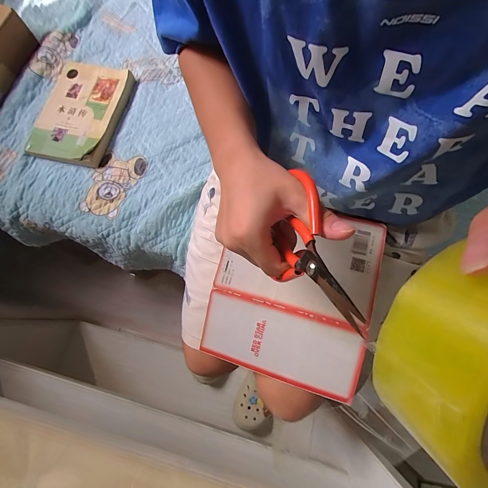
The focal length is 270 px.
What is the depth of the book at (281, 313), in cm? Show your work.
Opposite edges: (360, 219), (320, 396)
True size ≈ 24.0 cm
Size in pixels = √((360 − 320)² + (396 − 219)²) = 181 px
Distance = focal length × true size ÷ size in pixels = 270 × 24.0 ÷ 181 = 35.8 cm
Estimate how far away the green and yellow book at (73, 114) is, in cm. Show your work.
Opposite edges: (103, 66), (61, 162)
True size ≈ 23.2 cm
Size in pixels = √((103 − 61)² + (162 − 66)²) = 105 px
Distance = focal length × true size ÷ size in pixels = 270 × 23.2 ÷ 105 = 59.7 cm
